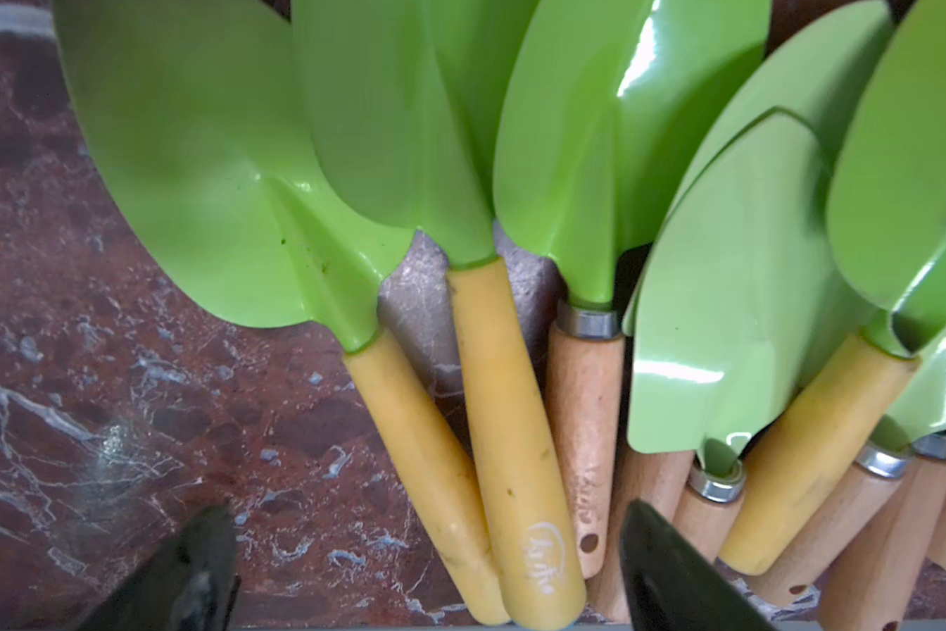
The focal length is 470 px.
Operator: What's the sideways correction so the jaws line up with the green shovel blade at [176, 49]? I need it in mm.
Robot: 57 mm left
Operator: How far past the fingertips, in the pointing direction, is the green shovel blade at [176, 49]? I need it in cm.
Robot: 5.6 cm
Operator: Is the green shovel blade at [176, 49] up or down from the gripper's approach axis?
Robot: up
